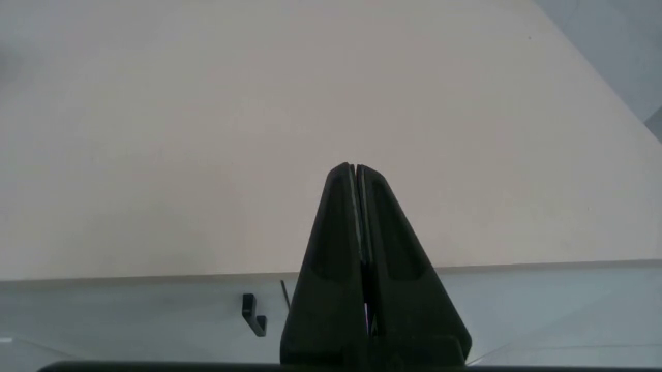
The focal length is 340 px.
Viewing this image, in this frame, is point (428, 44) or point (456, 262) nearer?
point (456, 262)

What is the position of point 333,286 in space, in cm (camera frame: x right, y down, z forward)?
(0.1, 2.1, 7.1)

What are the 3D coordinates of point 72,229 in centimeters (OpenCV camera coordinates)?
(-21.4, 3.8, 28.1)

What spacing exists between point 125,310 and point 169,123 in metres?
0.190

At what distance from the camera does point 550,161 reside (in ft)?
1.074

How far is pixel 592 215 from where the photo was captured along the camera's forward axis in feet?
0.970

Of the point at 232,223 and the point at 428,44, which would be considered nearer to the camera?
the point at 232,223

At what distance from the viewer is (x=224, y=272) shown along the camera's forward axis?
26.9cm

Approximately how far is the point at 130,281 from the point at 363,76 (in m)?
0.314

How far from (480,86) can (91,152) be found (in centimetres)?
41.9

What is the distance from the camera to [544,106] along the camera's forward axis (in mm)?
370

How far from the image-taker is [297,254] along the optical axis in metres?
0.276

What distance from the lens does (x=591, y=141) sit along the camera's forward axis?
34.2cm

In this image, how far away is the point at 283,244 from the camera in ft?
0.920

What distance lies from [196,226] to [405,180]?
190 millimetres

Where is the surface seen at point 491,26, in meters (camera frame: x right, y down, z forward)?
(0.225, -0.219, 0.463)

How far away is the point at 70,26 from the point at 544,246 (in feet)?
2.024

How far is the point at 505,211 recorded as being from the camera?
0.298 m

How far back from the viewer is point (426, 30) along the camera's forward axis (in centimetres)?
45.8

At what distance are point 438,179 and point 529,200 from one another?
8.2 cm

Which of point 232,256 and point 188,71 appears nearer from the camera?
point 232,256
